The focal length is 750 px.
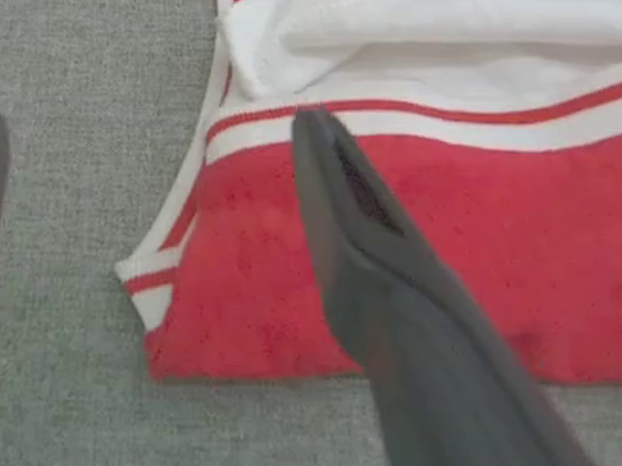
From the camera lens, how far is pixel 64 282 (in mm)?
161

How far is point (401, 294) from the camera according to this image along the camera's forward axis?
0.09 meters

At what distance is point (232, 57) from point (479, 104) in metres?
0.06

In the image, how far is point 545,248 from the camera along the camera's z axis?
171mm

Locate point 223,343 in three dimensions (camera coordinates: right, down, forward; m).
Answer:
(-0.017, 0.022, 0.153)

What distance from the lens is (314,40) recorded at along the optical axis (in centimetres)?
17.9

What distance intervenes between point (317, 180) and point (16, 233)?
0.298 feet

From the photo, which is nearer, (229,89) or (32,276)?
(32,276)

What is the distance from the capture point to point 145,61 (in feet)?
0.63

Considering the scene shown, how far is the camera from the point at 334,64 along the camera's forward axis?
0.19 metres

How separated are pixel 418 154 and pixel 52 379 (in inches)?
3.59

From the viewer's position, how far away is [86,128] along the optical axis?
0.18 metres

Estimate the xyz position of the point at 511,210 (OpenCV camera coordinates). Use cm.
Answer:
(4.1, -0.6, 17.3)

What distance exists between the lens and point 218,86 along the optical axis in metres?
0.19

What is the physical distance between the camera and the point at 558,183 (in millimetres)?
178

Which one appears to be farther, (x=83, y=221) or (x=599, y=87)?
(x=599, y=87)

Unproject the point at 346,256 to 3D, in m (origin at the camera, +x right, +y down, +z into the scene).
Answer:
(0.004, 0.002, 0.090)

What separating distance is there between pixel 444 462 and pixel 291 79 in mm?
122

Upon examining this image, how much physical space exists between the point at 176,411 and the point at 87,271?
1.37 inches

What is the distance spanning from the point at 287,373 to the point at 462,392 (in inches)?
3.25

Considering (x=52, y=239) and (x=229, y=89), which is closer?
(x=52, y=239)
